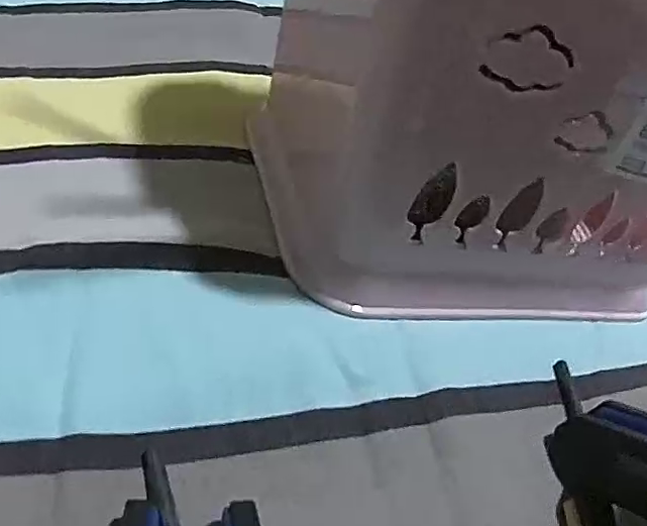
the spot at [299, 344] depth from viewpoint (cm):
15
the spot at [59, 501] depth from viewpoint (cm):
11
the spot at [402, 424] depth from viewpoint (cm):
15
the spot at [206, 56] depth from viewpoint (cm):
24
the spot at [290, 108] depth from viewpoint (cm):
19
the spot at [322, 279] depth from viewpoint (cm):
17
